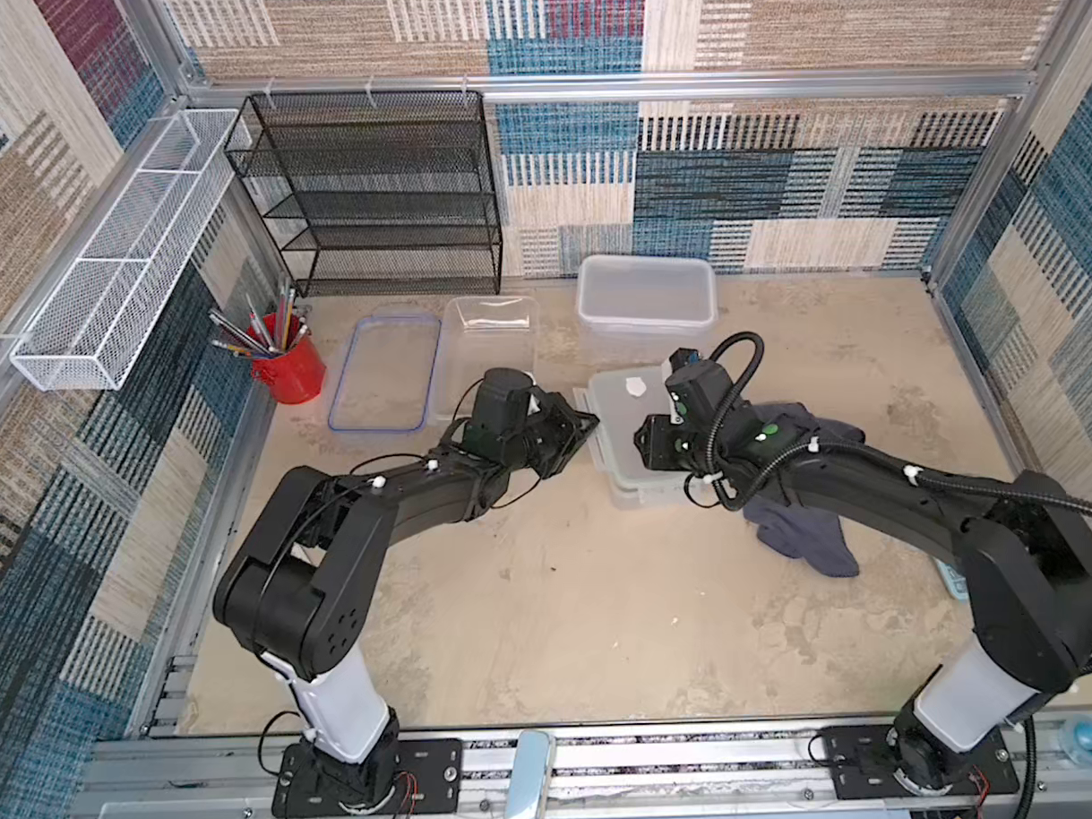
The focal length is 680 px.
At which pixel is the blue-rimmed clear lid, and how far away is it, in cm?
(383, 385), 111.5 cm
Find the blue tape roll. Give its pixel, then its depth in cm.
(1088, 744), 76.3 cm
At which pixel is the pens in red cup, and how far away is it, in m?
(288, 322), 1.030 m
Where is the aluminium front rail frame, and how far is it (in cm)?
(676, 792), 74.2 cm
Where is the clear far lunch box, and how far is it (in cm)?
(632, 306), 105.1 cm
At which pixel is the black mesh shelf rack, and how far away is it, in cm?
(362, 191), 111.2 cm
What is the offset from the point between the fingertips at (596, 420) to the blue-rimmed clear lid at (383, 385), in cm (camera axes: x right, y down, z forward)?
-34.6, -3.8, 17.9
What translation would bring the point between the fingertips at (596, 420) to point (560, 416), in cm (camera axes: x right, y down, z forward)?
-4.6, -1.6, -9.6
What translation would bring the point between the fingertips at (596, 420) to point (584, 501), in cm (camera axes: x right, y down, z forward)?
-1.6, 11.8, 3.2
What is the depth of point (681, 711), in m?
0.792
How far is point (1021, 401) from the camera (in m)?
1.044
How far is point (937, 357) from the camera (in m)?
1.136
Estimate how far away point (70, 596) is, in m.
0.749
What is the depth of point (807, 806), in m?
0.733
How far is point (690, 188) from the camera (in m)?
1.130
